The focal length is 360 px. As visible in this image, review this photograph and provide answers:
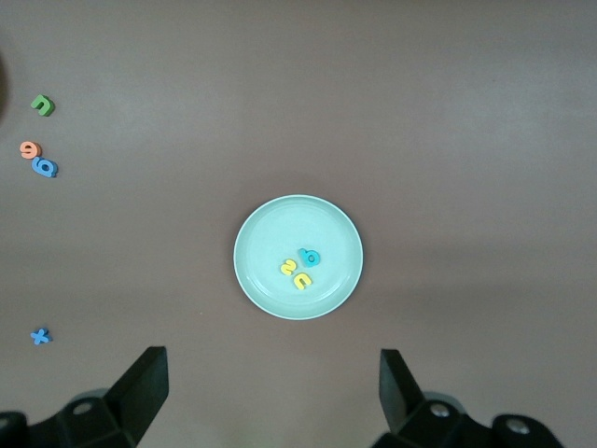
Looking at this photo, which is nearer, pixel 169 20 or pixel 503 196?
pixel 169 20

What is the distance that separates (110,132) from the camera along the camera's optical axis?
0.547 metres

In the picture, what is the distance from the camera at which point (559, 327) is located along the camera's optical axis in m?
0.600

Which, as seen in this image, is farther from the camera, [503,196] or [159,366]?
[503,196]

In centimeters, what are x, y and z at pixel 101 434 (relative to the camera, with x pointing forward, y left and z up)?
(9.4, 5.3, -5.5)

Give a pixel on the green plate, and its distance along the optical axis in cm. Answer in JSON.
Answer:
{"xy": [266, 233], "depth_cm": 56.7}

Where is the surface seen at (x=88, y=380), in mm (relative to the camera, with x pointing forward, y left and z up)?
(617, 367, -267)

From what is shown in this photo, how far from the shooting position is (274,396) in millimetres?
622

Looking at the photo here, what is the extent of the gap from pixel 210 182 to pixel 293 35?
0.251 m

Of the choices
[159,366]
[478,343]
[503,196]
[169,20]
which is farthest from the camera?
[478,343]

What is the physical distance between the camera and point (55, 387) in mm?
619

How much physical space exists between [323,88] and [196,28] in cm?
20.4

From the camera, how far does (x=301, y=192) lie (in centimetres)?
56.3

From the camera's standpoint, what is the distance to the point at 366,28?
1.716ft

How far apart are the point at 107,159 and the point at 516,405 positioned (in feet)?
2.614

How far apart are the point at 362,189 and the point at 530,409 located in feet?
1.611

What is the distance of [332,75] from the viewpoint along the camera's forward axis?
534mm

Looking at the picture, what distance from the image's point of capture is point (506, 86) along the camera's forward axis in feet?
1.761
